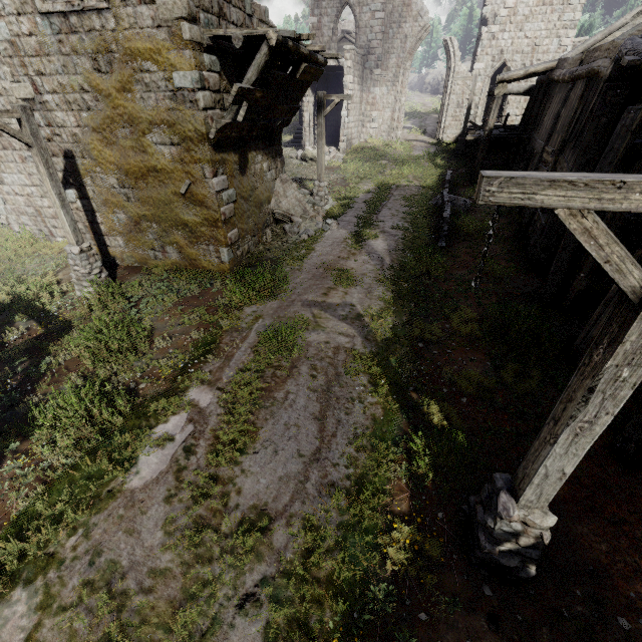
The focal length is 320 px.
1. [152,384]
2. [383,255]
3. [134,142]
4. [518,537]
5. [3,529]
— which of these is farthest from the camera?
[383,255]

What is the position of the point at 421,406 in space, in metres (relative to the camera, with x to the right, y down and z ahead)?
(2.02, 1.72, 6.43)

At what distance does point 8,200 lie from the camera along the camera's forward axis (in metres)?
13.4

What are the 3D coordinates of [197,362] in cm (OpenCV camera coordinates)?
(-290, 97, 750)

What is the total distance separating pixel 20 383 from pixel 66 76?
8.30m

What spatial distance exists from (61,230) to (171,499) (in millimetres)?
13840

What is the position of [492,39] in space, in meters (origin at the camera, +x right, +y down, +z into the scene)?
(12.45, -20.49, 23.38)

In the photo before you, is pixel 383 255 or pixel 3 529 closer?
pixel 3 529

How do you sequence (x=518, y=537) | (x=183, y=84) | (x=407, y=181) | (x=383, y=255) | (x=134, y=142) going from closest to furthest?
(x=518, y=537) → (x=183, y=84) → (x=134, y=142) → (x=383, y=255) → (x=407, y=181)

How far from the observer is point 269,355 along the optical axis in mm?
7555

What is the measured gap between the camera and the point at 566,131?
419 inches

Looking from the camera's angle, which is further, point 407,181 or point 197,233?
point 407,181

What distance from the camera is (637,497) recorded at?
494cm

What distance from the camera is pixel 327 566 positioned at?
4148 millimetres

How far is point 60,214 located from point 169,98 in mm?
4568

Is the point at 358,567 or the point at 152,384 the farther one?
the point at 152,384

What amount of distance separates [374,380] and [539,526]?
3.65 meters

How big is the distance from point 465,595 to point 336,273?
27.3 ft

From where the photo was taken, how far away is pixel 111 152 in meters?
9.70

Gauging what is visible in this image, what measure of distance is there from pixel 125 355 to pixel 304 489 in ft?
18.9

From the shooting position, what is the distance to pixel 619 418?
608 centimetres

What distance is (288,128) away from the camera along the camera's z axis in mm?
43562

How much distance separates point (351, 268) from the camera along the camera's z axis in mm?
10977
